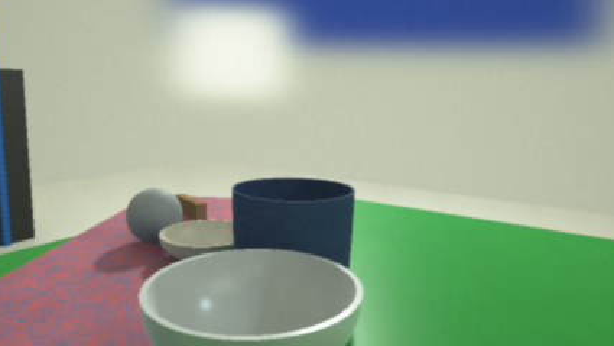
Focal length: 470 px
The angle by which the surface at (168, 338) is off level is 84 degrees.
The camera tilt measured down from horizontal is 9 degrees.
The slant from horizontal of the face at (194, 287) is 69 degrees.
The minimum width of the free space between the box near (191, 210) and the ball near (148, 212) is 0.065 m.
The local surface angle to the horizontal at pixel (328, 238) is 88 degrees.
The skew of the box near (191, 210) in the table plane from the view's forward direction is 39 degrees.
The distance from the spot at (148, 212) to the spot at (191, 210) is 0.143 m.
